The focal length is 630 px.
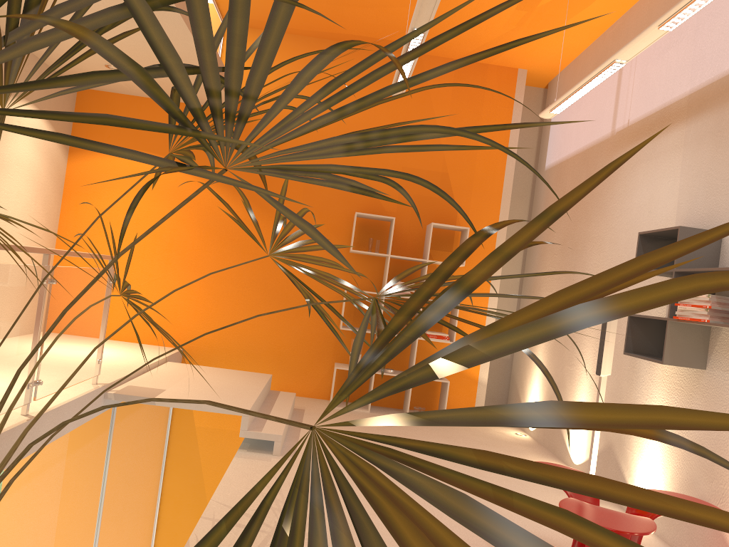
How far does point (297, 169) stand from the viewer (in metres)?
1.21

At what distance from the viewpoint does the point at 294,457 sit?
28.8 inches

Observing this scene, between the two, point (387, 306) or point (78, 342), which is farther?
point (78, 342)

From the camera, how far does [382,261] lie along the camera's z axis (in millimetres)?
6824

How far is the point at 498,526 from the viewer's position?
0.60 metres

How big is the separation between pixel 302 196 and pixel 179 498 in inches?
137

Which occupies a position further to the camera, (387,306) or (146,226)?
(146,226)

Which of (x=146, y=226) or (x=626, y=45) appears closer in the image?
(x=626, y=45)

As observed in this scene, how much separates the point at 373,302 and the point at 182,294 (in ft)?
17.5

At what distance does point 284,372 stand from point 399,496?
20.4 feet

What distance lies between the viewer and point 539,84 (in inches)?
289

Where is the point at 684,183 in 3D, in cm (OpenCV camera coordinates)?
(206, -58, 406)

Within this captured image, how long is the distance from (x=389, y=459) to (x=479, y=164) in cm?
647

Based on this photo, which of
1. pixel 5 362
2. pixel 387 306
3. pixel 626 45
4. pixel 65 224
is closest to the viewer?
pixel 387 306

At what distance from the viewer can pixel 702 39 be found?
4.07 metres

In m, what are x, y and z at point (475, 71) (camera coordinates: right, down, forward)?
(1.21, -2.20, 6.90)

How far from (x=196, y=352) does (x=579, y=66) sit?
16.1 feet

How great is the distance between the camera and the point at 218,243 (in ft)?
22.1

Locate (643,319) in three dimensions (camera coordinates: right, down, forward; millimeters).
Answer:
(1784, 294, 4040)

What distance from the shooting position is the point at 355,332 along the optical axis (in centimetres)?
229

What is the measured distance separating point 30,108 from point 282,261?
467cm

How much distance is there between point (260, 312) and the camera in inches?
266

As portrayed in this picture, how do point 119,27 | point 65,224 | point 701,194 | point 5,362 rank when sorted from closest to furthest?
point 5,362
point 701,194
point 119,27
point 65,224
